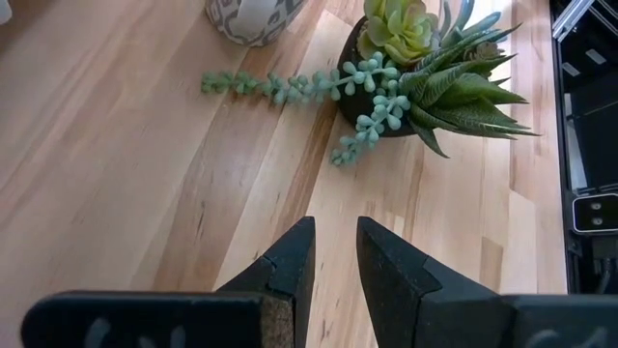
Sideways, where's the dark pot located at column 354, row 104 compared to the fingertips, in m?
0.023 meters to the right
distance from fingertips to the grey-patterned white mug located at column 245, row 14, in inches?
~6.0 inches
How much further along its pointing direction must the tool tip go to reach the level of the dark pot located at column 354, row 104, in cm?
~14.6 centimeters
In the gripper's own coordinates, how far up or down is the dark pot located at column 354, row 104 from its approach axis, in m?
0.026 meters up
